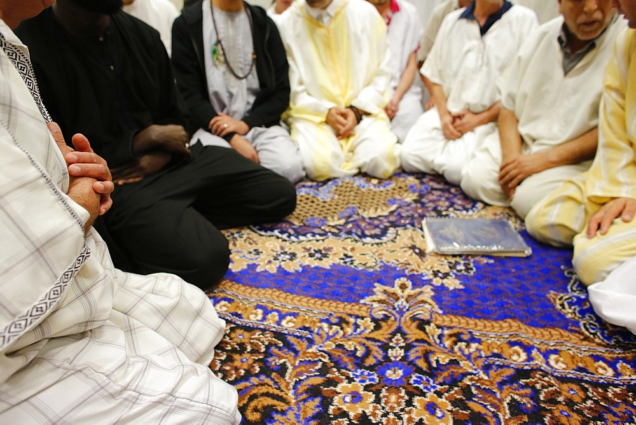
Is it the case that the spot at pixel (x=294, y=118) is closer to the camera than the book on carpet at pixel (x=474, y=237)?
No
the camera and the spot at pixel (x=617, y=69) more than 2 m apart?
No
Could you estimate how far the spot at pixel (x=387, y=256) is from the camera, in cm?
137.4
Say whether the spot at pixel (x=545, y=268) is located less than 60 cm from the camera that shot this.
No
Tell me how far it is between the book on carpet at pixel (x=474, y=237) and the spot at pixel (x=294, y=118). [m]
0.782
